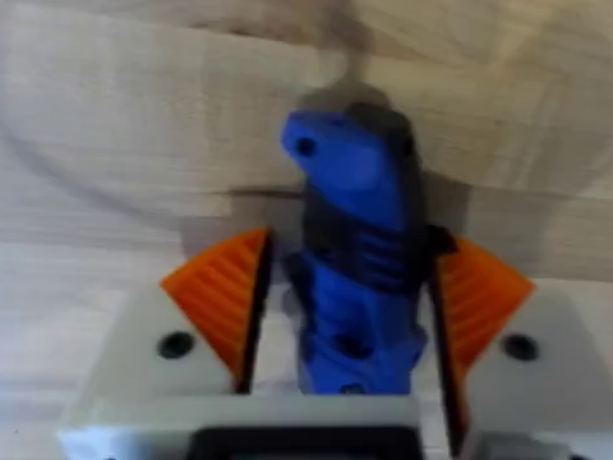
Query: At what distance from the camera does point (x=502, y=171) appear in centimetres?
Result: ~19.0 cm.
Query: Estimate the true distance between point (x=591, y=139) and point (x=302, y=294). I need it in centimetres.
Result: ~13.6 cm.
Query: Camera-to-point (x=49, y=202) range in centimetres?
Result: ~18.6 cm.
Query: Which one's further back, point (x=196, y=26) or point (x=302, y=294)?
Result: Point (x=302, y=294).
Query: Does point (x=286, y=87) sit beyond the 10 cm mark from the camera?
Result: Yes.
